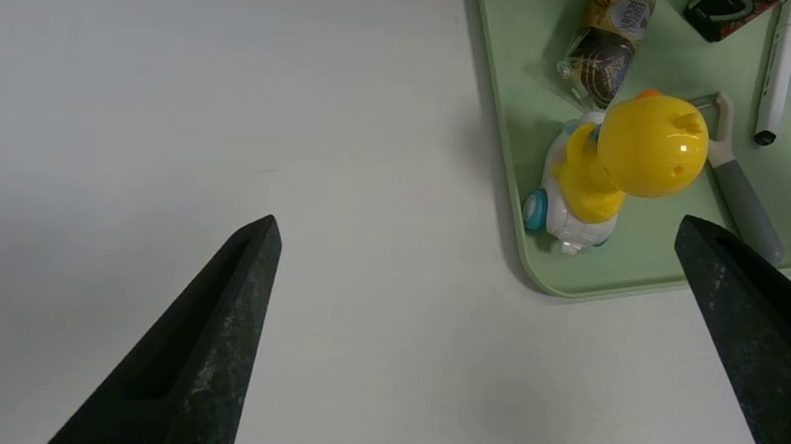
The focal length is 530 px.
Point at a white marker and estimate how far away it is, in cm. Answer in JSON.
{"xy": [785, 36], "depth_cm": 45.2}
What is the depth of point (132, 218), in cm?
28.1
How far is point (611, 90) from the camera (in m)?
0.37
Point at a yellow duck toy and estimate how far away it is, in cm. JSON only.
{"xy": [628, 151], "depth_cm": 26.4}
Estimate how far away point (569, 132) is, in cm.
34.2
